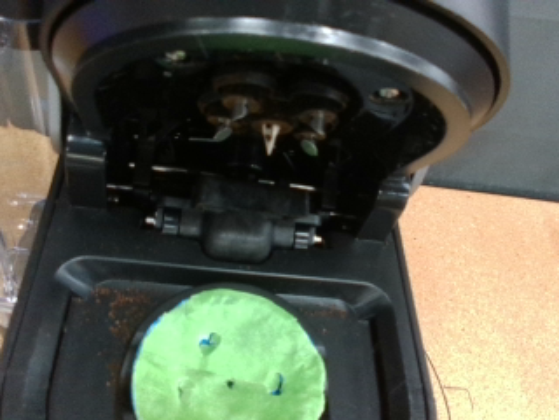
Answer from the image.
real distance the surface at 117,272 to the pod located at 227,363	45 mm.
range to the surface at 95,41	100 mm.
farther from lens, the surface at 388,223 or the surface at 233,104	The surface at 388,223.
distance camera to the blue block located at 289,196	Not in frame.
